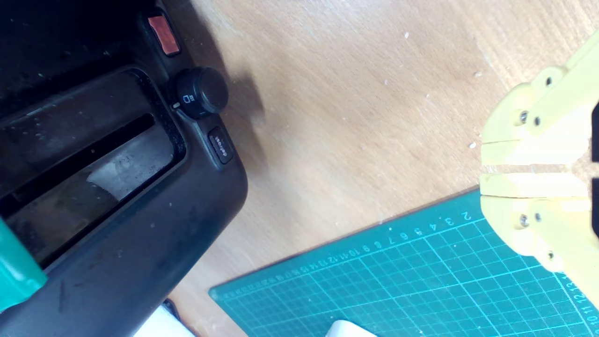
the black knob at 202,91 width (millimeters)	38
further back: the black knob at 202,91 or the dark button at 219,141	dark button
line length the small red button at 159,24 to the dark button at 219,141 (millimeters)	94
